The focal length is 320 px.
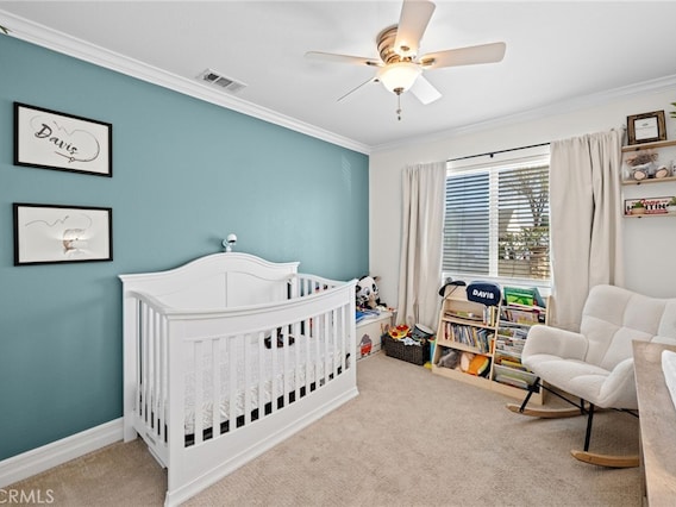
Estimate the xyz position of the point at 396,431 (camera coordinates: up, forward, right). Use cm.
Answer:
(-120, 215, 40)

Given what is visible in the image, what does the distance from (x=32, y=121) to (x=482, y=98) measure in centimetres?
304

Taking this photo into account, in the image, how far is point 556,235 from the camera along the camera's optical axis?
274 centimetres

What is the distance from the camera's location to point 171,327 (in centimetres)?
156

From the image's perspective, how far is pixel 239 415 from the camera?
6.15 feet

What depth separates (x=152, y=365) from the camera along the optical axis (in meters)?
1.86

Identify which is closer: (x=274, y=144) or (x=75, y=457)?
(x=75, y=457)

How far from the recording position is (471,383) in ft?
9.34

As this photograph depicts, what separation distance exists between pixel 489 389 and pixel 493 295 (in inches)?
32.0

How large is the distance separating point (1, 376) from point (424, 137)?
152 inches

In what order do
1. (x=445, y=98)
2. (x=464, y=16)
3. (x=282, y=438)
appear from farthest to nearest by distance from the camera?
(x=445, y=98)
(x=282, y=438)
(x=464, y=16)

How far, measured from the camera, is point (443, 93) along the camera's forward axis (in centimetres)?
252

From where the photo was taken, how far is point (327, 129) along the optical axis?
3.37m

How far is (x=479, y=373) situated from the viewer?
2835mm

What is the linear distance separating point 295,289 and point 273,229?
0.62 meters

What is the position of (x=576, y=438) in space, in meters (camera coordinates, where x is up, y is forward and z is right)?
(-1.19, 2.02, 1.53)

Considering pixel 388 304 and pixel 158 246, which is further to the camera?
pixel 388 304

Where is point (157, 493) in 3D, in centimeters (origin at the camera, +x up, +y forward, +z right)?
(-123, 164, -92)

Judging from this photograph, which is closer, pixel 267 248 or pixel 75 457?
pixel 75 457

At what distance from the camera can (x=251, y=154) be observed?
2826 mm

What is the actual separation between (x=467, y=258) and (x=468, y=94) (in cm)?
162

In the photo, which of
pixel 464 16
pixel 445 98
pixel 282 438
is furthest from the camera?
pixel 445 98

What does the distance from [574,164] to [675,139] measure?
1.93 feet
